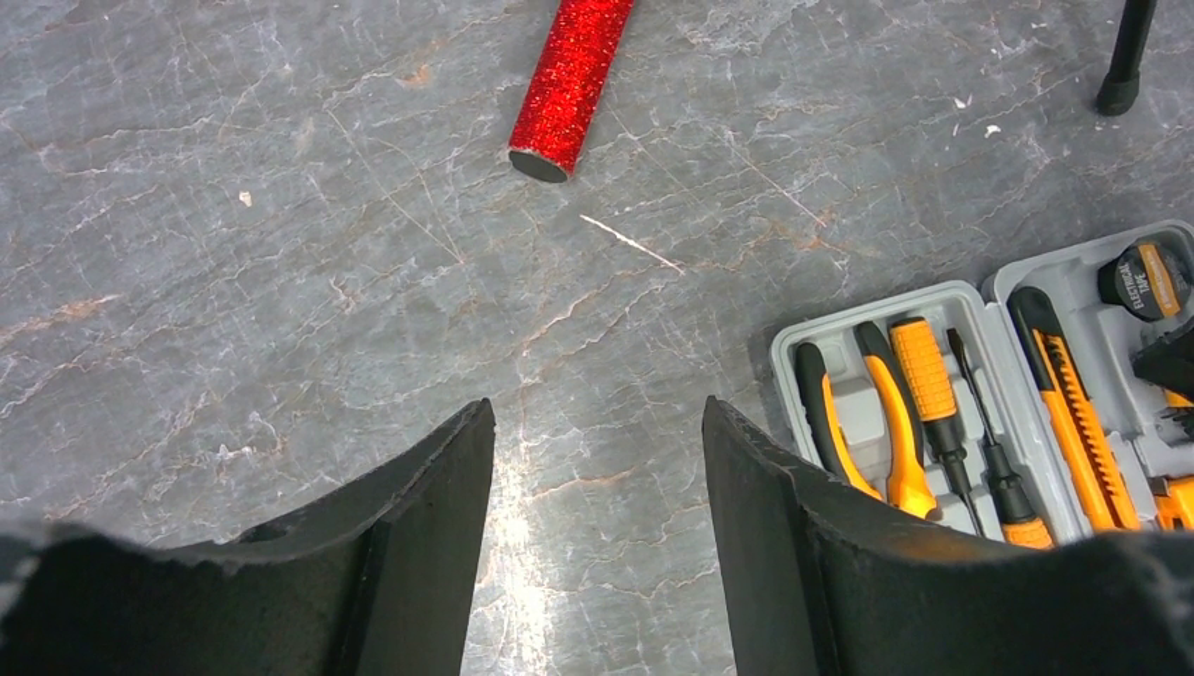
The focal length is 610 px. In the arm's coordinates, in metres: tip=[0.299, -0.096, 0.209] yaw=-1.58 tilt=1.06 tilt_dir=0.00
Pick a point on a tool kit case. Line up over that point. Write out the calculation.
Tool kit case: pixel (1087, 430)
Spot straight below the gripper: (606, 435)
Gap right in the picture: about 0.257 m
Gap up in the picture: about 0.000 m
Picture right, in the arm's axes = (cos(yaw), sin(yaw)) = (cos(-1.58), sin(-1.58)) = (-0.009, -1.000)
Picture up, in the arm's axes = (-sin(yaw), cos(yaw)) = (1.000, -0.009)
Move = gap right * picture right + gap up * picture up = 0.257 * (-0.009, -1.000) + 0.000 * (1.000, -0.009) = (-0.002, -0.257) m
Target = tip + move = (0.299, -0.096) + (-0.002, -0.257) = (0.297, -0.353) m
Distance to move = sqrt((-0.002)^2 + (-0.257)^2) = 0.257 m
Already lined up (within 0.02 m)? 0.257 >= 0.02, so no
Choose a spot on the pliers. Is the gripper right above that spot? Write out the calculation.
Pliers: pixel (910, 493)
Spot straight below the gripper: (606, 435)
Gap right in the picture: about 0.158 m
Gap up in the picture: about -0.032 m
Picture right, in the arm's axes = (cos(yaw), sin(yaw)) = (cos(-1.58), sin(-1.58)) = (-0.009, -1.000)
Picture up, in the arm's axes = (-sin(yaw), cos(yaw)) = (1.000, -0.009)
Move = gap right * picture right + gap up * picture up = 0.158 * (-0.009, -1.000) + (-0.032) * (1.000, -0.009) = (-0.033, -0.158) m
Target = tip + move = (0.299, -0.096) + (-0.033, -0.158) = (0.266, -0.254) m
Distance to move = sqrt((-0.033)^2 + (-0.158)^2) = 0.161 m
Lined up (within 0.02 m)? 0.161 >= 0.02, so no
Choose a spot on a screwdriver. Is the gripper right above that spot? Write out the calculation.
Screwdriver: pixel (1017, 514)
Spot straight below the gripper: (606, 435)
Gap right in the picture: about 0.214 m
Gap up in the picture: about -0.043 m
Picture right, in the arm's axes = (cos(yaw), sin(yaw)) = (cos(-1.58), sin(-1.58)) = (-0.009, -1.000)
Picture up, in the arm's axes = (-sin(yaw), cos(yaw)) = (1.000, -0.009)
Move = gap right * picture right + gap up * picture up = 0.214 * (-0.009, -1.000) + (-0.043) * (1.000, -0.009) = (-0.045, -0.214) m
Target = tip + move = (0.299, -0.096) + (-0.045, -0.214) = (0.254, -0.310) m
Distance to move = sqrt((-0.045)^2 + (-0.214)^2) = 0.219 m
Lined up (within 0.02 m)? 0.219 >= 0.02, so no
